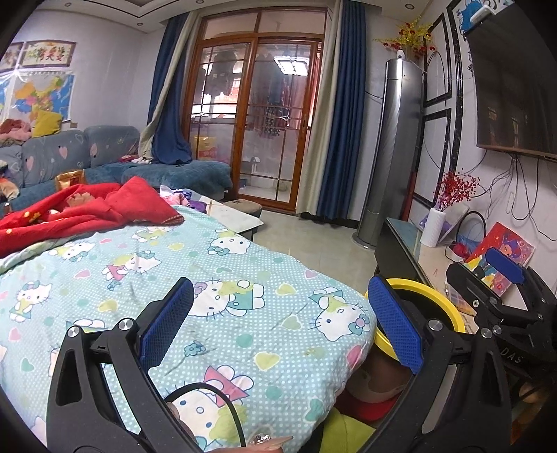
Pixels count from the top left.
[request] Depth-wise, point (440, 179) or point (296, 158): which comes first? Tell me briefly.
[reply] Of the two, point (440, 179) and point (296, 158), the one nearest the camera is point (440, 179).
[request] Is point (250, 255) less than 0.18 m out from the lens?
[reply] no
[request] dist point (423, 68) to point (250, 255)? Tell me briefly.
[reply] The Euclidean distance from point (423, 68) to point (250, 255) measures 2.34 m.
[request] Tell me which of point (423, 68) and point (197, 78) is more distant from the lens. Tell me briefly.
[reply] Out of point (423, 68) and point (197, 78), the one further from the camera is point (197, 78).
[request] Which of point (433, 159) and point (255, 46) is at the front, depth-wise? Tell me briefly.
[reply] Of point (255, 46) and point (433, 159), the one nearer the lens is point (433, 159).
